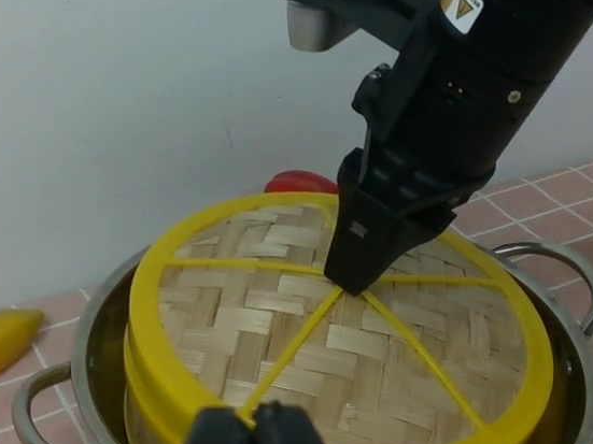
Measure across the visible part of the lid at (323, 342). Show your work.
True size ≈ 21.1 cm
Endpoints: (131, 290), (545, 402)
Size in the image = √((545 - 131)² + (402 - 290)²) = 429 px
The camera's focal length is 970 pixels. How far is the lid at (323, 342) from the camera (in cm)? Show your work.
Distance from the camera = focal length × true size / size in the image = 970 × 21.1 / 429 = 47.7 cm
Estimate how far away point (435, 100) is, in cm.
39.7
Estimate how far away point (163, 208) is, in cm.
67.0
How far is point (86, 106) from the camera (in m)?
0.603
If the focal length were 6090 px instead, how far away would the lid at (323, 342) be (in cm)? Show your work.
Distance from the camera = focal length × true size / size in the image = 6090 × 21.1 / 429 = 299.5 cm
